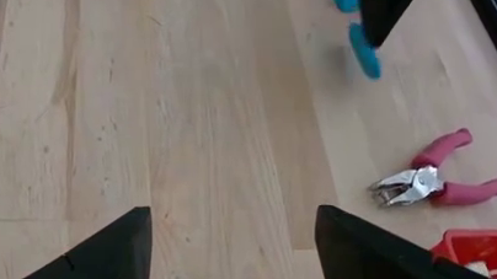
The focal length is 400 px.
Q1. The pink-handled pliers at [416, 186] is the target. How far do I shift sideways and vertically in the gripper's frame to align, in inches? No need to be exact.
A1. You'd move 6 in right and 3 in down.

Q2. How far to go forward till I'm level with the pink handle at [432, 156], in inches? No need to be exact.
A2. 8 in from the fingertips.

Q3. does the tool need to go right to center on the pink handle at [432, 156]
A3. Yes

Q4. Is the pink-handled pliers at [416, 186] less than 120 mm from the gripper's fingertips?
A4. No

